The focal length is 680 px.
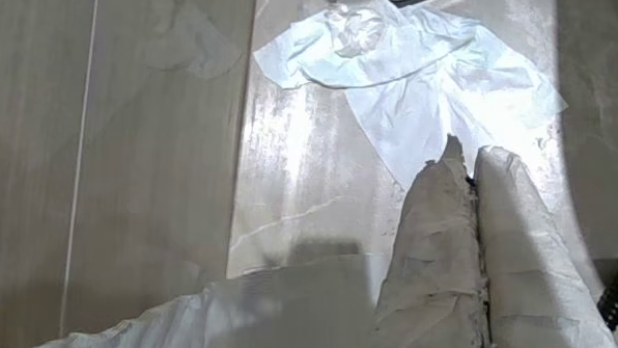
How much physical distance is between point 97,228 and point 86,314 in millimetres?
50

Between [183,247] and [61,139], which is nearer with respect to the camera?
[61,139]

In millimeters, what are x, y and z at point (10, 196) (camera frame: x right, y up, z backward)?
(-132, -11, -324)

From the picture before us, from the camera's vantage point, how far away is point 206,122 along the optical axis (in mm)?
548

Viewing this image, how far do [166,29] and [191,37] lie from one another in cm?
4.4

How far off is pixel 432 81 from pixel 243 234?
0.702 ft

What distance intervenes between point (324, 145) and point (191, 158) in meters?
0.13

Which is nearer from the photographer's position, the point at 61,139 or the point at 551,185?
the point at 61,139

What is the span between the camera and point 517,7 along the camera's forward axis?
1.883ft

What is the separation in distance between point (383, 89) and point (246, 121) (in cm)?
12.4

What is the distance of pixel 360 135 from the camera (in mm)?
599

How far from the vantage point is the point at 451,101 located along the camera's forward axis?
1.905 ft

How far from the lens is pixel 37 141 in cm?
33.8

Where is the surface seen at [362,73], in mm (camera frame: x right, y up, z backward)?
(49, 88, -598)

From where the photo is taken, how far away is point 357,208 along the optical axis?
595 millimetres

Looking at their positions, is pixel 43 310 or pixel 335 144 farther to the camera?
pixel 335 144

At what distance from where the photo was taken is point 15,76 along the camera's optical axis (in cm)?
31.6

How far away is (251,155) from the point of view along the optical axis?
2.011ft

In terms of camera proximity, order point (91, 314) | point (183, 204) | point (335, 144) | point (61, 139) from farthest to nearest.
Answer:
point (335, 144)
point (183, 204)
point (91, 314)
point (61, 139)

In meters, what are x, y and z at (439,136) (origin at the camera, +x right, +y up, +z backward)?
(0.115, 0.033, -0.588)

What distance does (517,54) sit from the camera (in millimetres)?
573

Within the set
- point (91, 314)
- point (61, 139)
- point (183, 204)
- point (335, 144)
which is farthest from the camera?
point (335, 144)

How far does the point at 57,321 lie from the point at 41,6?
163mm
